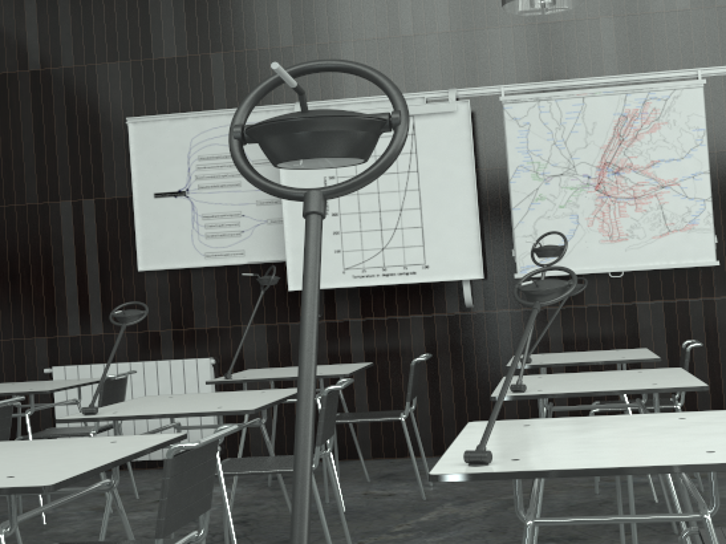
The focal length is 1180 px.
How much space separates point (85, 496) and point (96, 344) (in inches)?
51.8

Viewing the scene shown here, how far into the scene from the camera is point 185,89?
7584 mm

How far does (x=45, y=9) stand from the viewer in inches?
306

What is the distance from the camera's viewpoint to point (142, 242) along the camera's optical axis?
7552 mm

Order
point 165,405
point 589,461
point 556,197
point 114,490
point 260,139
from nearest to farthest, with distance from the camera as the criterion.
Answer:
point 260,139 < point 589,461 < point 114,490 < point 165,405 < point 556,197

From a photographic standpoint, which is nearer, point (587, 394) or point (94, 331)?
point (587, 394)

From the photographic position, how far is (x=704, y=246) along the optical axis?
693 cm

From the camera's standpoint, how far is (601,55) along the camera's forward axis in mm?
7151

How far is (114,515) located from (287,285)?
203 centimetres

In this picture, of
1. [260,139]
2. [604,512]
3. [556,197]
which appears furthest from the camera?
[556,197]

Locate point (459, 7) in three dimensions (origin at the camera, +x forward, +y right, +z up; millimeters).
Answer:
(7319, 605, 1651)

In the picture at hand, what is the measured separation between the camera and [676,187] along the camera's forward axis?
22.7ft

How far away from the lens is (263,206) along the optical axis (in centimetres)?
742

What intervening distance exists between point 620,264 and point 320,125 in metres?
6.30

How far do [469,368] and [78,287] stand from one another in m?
2.57

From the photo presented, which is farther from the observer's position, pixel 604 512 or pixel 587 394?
pixel 604 512

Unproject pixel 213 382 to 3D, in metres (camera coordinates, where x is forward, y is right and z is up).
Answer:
(5.66, -0.72, -0.53)

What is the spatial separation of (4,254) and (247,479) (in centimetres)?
231

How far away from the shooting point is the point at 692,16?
707 centimetres

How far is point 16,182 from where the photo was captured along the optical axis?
774 cm

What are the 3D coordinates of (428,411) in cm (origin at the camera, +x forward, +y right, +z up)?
(727, 40, -87)

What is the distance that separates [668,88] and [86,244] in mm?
3775

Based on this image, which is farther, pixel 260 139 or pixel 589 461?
pixel 589 461
